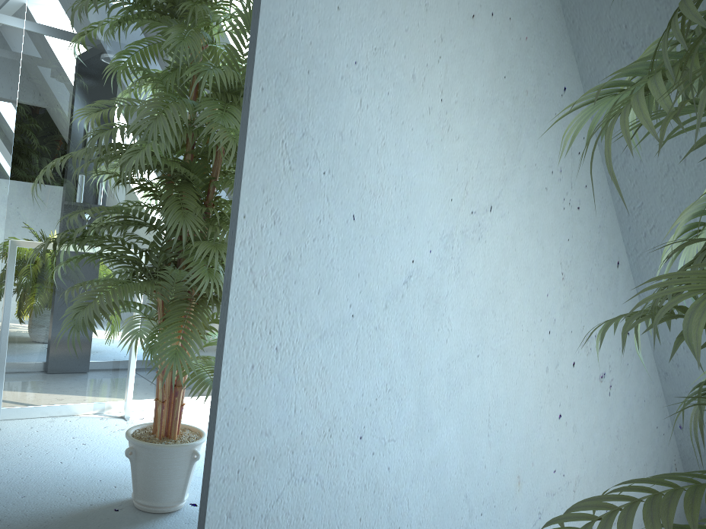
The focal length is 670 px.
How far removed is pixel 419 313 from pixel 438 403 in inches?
10.0

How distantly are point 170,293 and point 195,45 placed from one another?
1.55 feet

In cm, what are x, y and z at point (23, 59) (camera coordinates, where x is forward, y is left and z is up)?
(110, 54, 33)

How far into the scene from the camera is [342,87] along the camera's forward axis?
147 centimetres

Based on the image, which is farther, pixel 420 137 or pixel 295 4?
pixel 420 137

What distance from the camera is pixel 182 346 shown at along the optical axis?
132cm

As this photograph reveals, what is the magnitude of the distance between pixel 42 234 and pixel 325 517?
2.89 feet

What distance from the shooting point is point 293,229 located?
1.43m

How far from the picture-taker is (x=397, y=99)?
1.56 m

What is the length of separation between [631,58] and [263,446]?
1398 millimetres

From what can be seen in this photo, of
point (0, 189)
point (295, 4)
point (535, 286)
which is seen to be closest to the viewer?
point (0, 189)

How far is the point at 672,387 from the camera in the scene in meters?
2.41

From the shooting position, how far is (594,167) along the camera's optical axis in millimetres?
2064

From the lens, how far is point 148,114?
1233 mm

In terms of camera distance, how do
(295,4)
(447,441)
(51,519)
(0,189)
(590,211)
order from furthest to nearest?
(590,211), (447,441), (295,4), (51,519), (0,189)

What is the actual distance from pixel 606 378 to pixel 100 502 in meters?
1.62

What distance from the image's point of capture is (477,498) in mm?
1875

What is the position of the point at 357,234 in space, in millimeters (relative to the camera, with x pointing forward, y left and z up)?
(1530, -10, 68)

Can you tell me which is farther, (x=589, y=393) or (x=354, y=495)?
(x=589, y=393)

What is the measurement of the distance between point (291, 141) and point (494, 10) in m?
0.72

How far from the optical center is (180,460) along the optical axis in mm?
1337

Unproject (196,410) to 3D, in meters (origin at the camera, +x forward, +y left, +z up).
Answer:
(1.35, 0.31, -0.29)

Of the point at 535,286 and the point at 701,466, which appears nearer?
the point at 535,286
